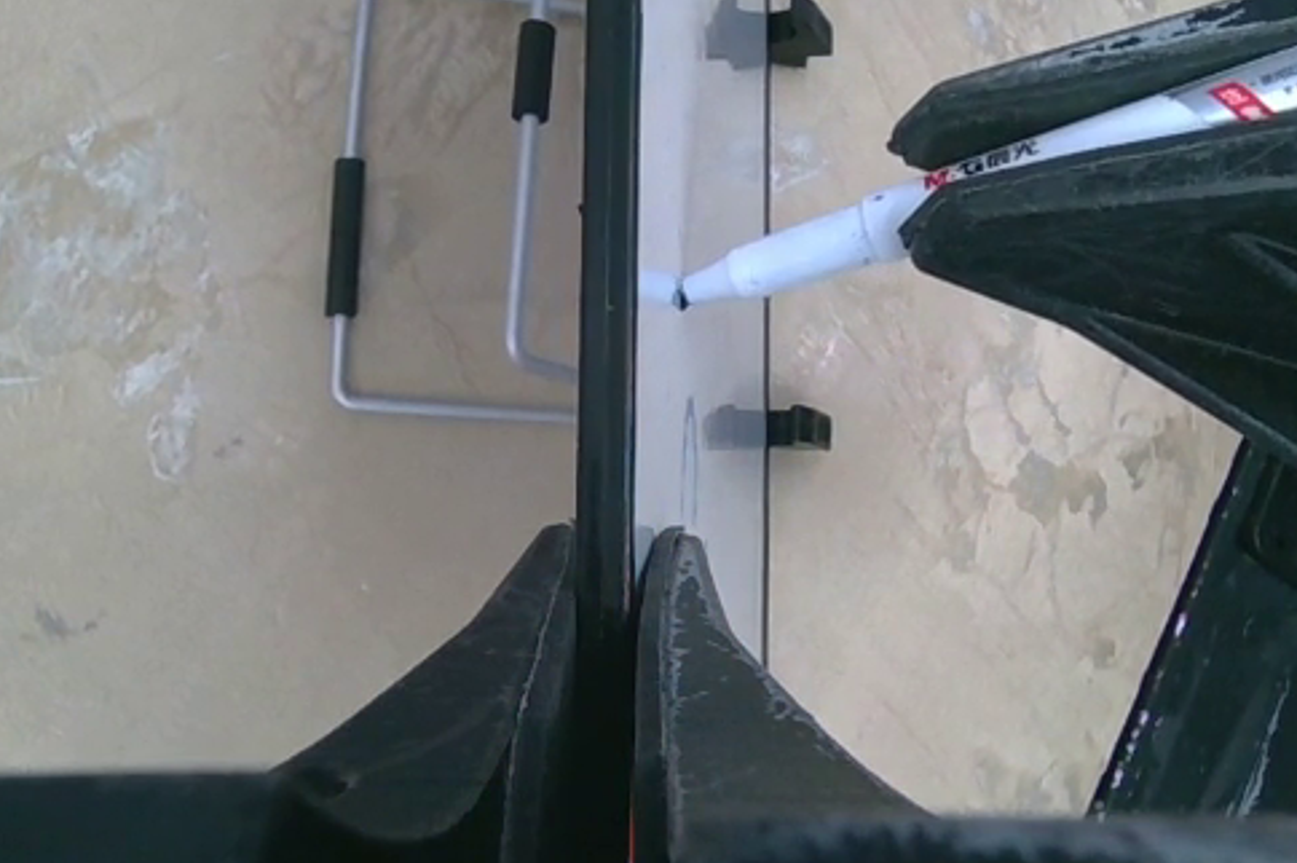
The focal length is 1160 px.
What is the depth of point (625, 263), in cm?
11.8
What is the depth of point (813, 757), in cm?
7.9
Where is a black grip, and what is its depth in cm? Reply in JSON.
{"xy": [341, 274], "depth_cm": 37.7}
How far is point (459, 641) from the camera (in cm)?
10.3
